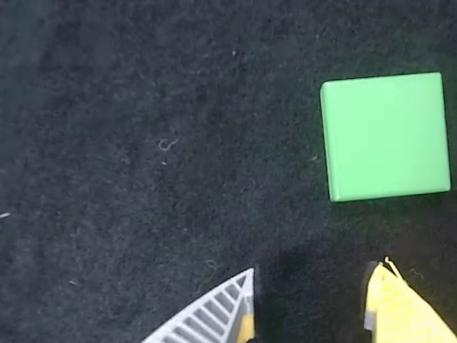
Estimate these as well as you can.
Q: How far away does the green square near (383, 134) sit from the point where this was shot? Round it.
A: roughly 12 centimeters
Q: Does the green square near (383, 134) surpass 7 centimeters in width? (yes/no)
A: no
